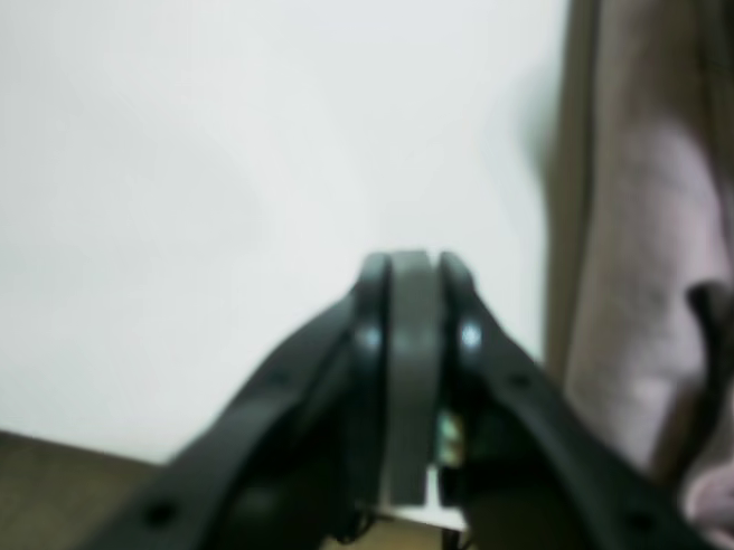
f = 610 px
| the spot at pixel (197, 7) observed depth | 123 millimetres |
| spatial distance the spot at pixel (197, 7) to the spot at pixel (128, 153) | 32 millimetres |
| 3D distance between the spot at pixel (74, 85) and the spot at pixel (226, 171) | 32 millimetres |
| the spot at pixel (74, 85) distance to camera | 125 millimetres |
